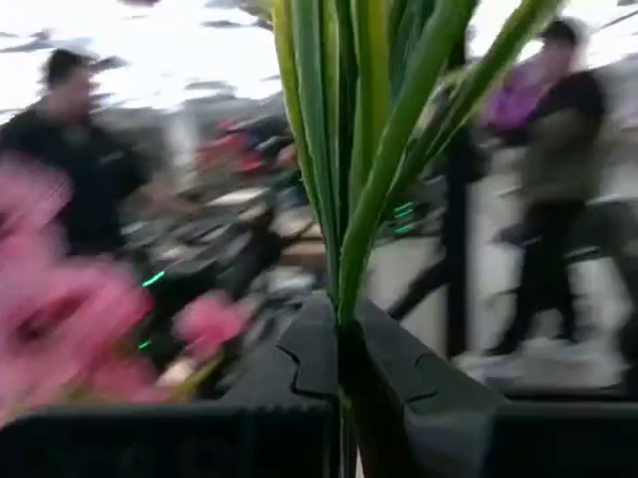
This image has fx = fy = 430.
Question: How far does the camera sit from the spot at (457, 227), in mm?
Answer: I'd estimate 539 millimetres.

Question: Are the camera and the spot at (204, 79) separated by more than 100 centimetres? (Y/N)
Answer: Y

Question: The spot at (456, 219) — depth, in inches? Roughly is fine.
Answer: Its depth is about 21 inches.

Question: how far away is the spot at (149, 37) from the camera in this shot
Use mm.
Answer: Close to 2885 millimetres.

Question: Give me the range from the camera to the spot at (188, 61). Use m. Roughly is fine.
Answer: Roughly 2.97 metres.

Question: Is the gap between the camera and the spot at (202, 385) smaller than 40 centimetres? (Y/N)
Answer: N

